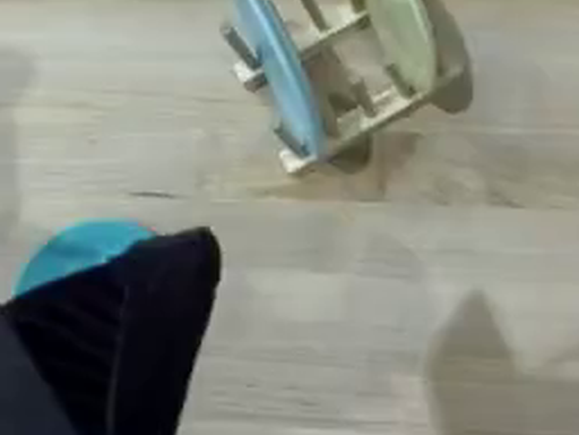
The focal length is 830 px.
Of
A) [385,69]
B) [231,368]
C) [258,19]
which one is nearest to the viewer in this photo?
[258,19]

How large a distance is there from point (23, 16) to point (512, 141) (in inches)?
13.88

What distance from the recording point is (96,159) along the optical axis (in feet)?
1.864

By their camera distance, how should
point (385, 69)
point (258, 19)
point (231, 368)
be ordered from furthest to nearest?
point (231, 368)
point (385, 69)
point (258, 19)

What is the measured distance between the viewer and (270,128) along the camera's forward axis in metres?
0.540

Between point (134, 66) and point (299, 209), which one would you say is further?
point (134, 66)

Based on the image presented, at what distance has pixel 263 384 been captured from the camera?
507 mm

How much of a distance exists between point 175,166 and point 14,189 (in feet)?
0.367

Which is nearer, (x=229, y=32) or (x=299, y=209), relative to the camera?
(x=229, y=32)

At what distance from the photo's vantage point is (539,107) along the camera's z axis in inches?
19.52

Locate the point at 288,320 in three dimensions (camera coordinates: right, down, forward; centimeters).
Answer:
(0.0, 6.3, 51.1)

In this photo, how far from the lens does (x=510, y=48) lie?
0.508 metres

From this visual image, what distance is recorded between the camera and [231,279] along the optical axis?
20.69 inches

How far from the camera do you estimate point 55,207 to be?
568mm

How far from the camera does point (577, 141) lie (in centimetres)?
48.5

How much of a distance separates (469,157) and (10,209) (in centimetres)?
30.4

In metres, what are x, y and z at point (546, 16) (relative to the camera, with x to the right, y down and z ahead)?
(0.163, -0.128, 0.506)

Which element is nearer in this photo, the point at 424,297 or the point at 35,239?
the point at 424,297

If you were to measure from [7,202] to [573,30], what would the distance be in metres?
0.386

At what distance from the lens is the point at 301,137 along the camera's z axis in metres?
0.466

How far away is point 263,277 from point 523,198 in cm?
16.7

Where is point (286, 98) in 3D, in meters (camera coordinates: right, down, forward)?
(-0.001, -0.065, 0.452)

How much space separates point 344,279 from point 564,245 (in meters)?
0.134
